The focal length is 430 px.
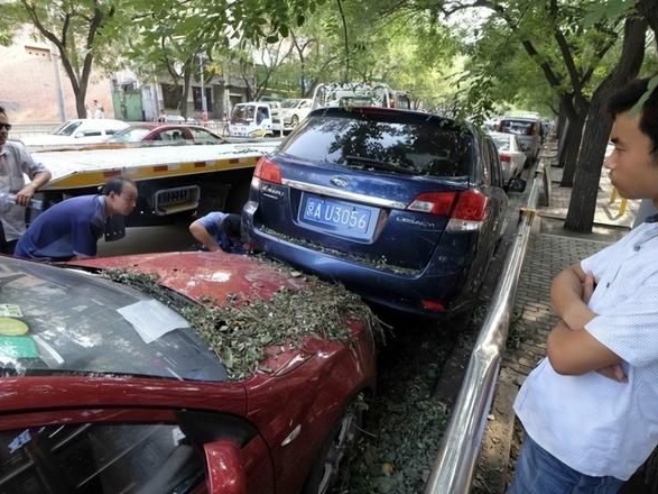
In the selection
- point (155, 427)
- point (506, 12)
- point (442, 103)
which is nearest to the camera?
point (155, 427)

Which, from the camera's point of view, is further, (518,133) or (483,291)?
(518,133)

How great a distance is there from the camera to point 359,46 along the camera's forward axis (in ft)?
12.5

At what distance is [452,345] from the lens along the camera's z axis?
3.57m

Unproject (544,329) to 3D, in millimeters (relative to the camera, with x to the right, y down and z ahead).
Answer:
(1864, 713, 3745)

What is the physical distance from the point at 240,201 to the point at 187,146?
1646 millimetres

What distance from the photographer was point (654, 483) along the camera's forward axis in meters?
2.16

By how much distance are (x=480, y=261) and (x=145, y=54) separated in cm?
241

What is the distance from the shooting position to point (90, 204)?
10.5ft

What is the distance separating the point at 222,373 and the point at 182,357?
0.49 feet

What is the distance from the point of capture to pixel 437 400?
9.37 feet

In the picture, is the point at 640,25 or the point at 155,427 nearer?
the point at 155,427

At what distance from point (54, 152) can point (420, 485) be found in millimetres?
5527

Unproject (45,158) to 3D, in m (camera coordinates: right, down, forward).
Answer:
(-3.04, -0.94, 4.65)

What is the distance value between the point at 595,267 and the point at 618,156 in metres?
0.42

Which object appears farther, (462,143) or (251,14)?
(462,143)

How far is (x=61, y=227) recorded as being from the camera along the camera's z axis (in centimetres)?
320

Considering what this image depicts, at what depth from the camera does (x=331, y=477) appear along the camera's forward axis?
201 cm

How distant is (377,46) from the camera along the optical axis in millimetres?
5284

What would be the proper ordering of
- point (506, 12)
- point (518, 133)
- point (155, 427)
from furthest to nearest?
1. point (518, 133)
2. point (506, 12)
3. point (155, 427)

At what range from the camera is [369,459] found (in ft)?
7.68

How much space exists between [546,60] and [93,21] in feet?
37.0

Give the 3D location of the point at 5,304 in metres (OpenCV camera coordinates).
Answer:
(-1.04, 0.18, 1.39)
